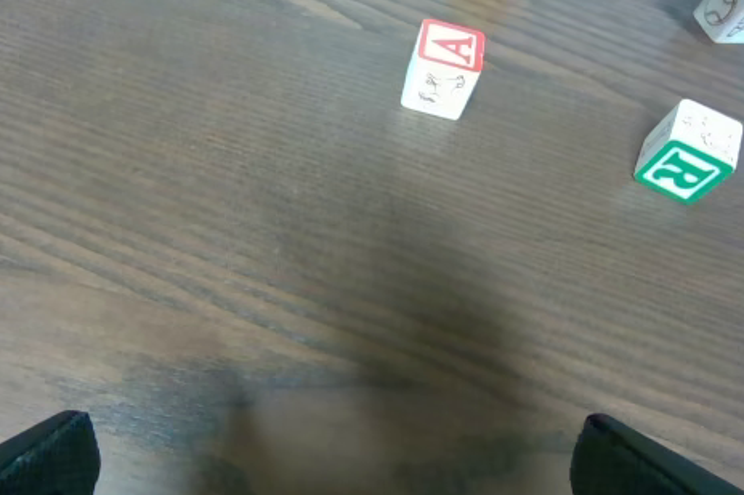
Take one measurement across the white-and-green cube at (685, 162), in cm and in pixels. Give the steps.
Physical span: about 4.2 cm
Endpoints: (670, 196), (711, 109)
Span in pixels = sqrt((711 - 670)^2 + (196 - 109)^2) = 96 px
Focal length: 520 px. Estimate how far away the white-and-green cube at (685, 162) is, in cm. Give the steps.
Distance from the camera = focal length * physical span / span in pixels = 520 * 4.2 / 96 = 22.8 cm
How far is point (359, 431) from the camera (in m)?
0.179
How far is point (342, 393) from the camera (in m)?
0.185
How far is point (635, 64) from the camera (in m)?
0.296
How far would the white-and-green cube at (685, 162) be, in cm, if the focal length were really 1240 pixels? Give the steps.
Distance from the camera = focal length * physical span / span in pixels = 1240 * 4.2 / 96 = 54.2 cm
